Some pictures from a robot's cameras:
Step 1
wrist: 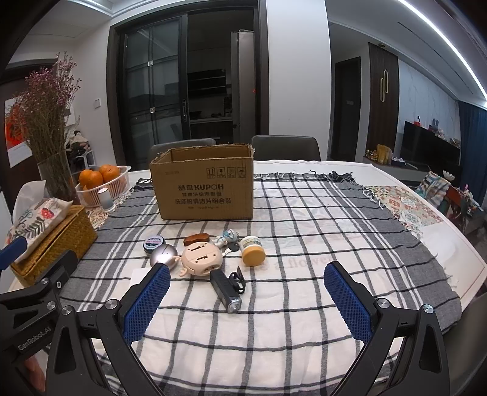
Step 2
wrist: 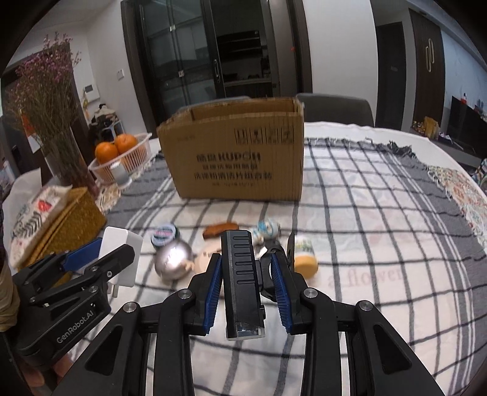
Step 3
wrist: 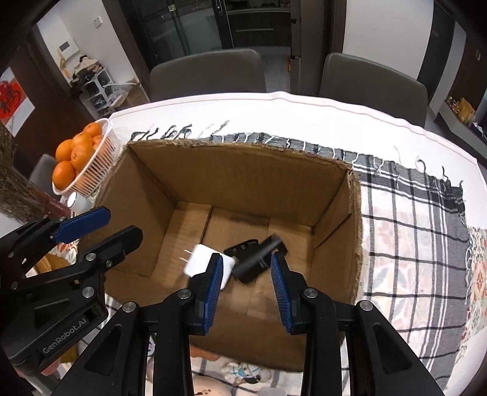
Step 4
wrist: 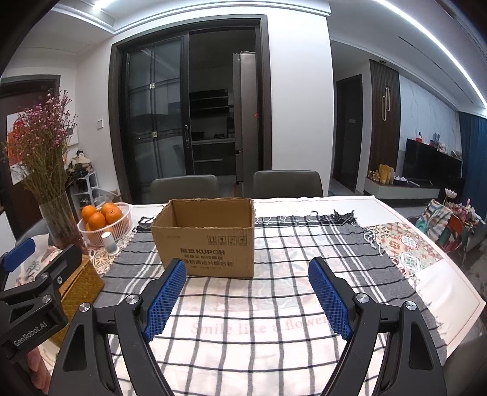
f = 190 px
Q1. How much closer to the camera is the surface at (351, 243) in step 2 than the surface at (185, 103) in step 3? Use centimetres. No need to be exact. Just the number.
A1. 21

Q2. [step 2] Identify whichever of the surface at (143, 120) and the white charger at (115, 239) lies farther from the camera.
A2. surface at (143, 120)

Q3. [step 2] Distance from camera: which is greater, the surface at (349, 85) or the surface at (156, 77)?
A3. surface at (156, 77)

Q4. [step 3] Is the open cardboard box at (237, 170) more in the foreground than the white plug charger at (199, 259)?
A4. Yes.

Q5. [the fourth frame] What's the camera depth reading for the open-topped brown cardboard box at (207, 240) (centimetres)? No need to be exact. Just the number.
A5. 38

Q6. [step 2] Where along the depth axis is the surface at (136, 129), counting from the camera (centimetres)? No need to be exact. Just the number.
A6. 158

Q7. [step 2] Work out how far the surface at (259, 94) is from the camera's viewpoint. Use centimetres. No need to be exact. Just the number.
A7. 289

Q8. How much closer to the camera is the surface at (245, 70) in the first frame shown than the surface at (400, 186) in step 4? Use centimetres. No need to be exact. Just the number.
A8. 68

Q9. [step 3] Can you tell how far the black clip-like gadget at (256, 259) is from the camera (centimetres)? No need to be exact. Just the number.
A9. 22

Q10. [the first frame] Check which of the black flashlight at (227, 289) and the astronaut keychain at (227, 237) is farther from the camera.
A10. astronaut keychain

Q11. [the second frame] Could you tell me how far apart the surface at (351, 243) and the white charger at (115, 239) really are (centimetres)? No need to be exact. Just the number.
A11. 29

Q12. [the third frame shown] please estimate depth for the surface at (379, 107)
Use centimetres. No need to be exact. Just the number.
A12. 38

